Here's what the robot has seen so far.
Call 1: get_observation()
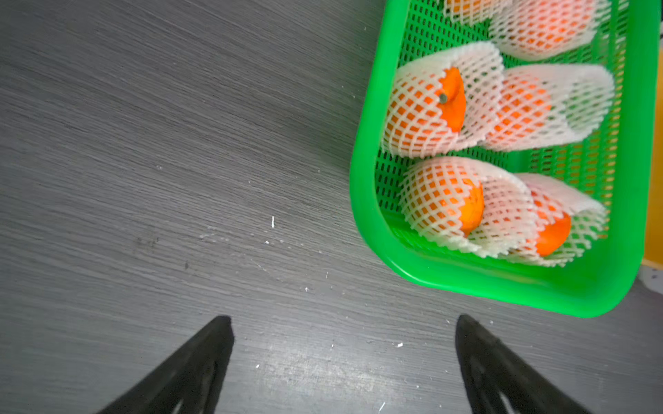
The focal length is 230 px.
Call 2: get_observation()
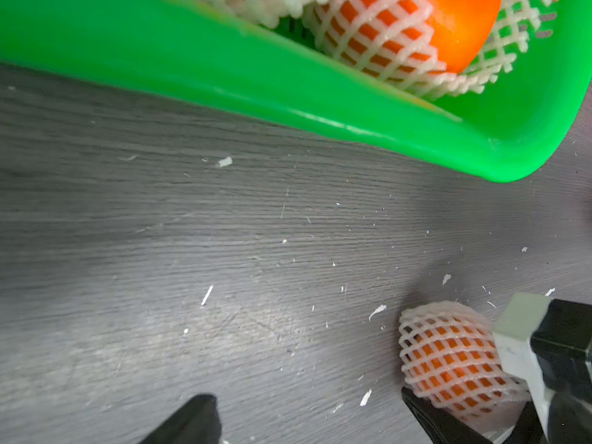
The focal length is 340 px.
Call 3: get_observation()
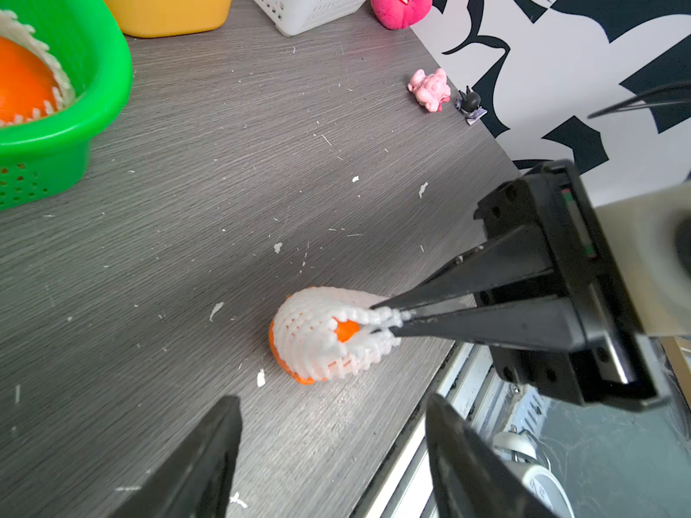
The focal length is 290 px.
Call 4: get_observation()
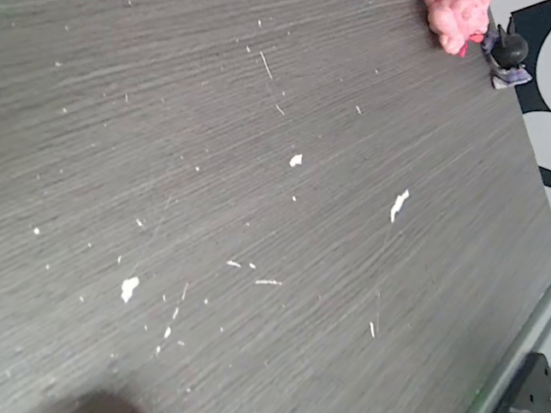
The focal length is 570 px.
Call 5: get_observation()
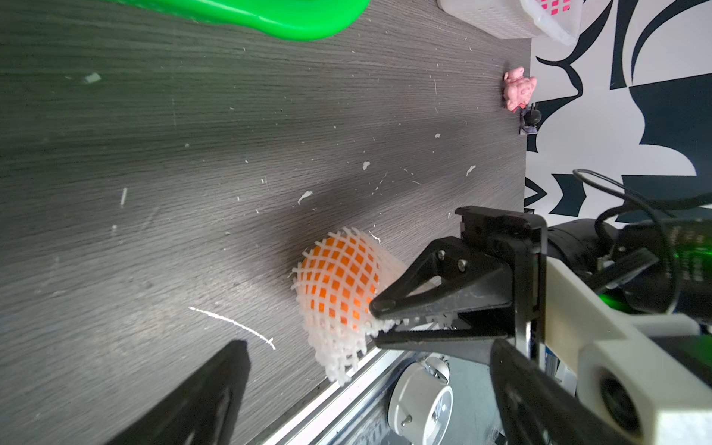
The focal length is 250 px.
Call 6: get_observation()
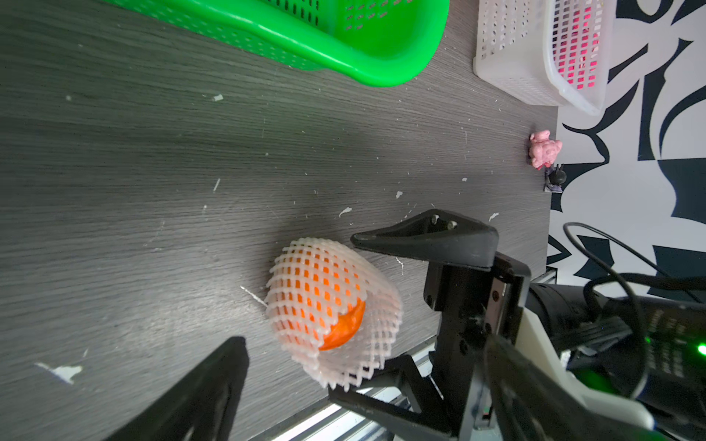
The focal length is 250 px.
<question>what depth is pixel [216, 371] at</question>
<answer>Approximately 78 mm.</answer>
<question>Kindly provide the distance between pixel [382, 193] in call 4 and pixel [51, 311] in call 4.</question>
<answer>Approximately 259 mm.</answer>
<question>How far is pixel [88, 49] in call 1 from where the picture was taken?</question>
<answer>Approximately 182 mm.</answer>
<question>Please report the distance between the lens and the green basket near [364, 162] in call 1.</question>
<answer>Approximately 133 mm.</answer>
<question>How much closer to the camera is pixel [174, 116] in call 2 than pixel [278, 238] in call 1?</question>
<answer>62 mm.</answer>
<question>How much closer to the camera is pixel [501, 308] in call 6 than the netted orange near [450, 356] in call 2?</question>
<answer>64 mm.</answer>
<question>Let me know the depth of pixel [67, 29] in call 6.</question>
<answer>Approximately 129 mm.</answer>
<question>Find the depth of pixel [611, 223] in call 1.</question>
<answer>Approximately 192 mm.</answer>
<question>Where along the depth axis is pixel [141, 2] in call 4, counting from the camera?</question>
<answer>Approximately 275 mm.</answer>
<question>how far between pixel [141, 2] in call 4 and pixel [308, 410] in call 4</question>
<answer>Approximately 224 mm.</answer>
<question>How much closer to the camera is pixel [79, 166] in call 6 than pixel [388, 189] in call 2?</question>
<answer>76 mm.</answer>
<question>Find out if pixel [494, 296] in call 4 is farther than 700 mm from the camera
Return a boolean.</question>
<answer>False</answer>
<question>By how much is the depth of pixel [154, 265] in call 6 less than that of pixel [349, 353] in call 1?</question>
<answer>63 mm.</answer>
